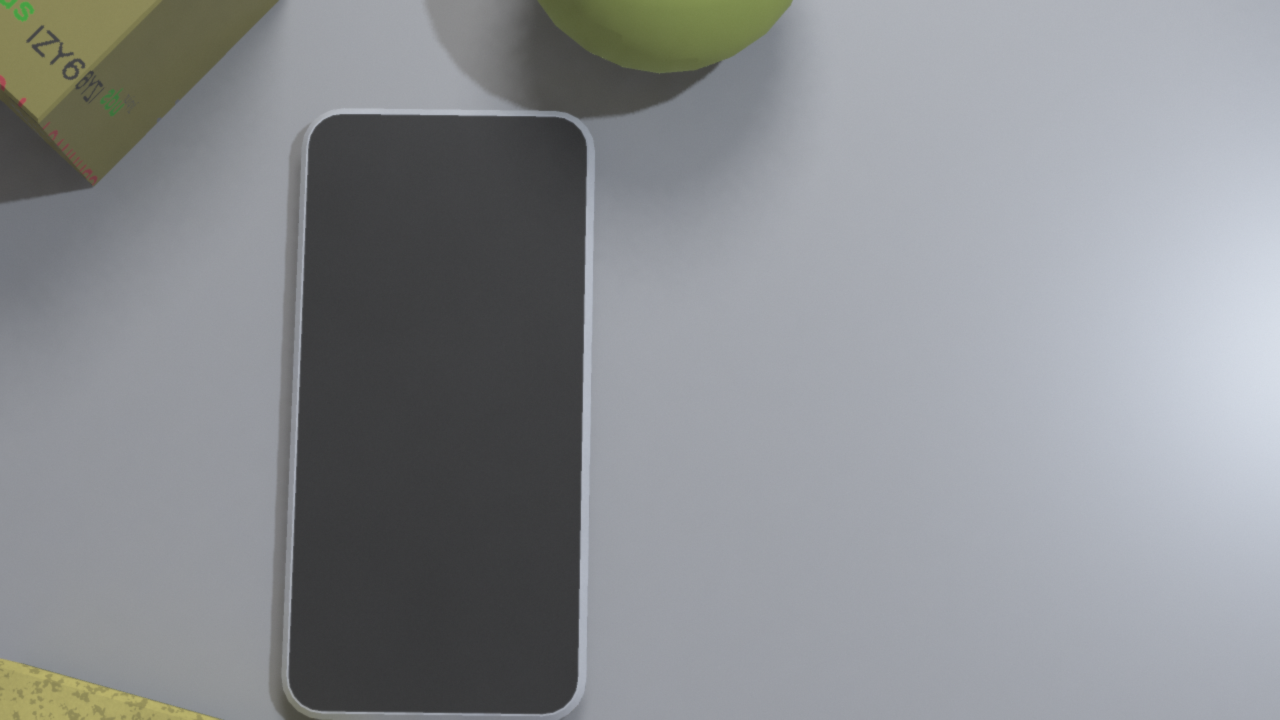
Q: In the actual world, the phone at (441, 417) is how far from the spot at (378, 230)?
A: Roughly 2.1 inches.
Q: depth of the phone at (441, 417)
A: Roughly 25.0 inches.
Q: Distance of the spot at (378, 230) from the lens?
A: Roughly 25.3 inches.
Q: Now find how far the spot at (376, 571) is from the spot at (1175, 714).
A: Roughly 8.2 inches.
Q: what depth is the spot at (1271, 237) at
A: Roughly 25.7 inches.
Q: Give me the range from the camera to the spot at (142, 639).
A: Roughly 24.9 inches.
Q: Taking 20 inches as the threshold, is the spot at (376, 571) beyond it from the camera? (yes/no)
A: Yes.
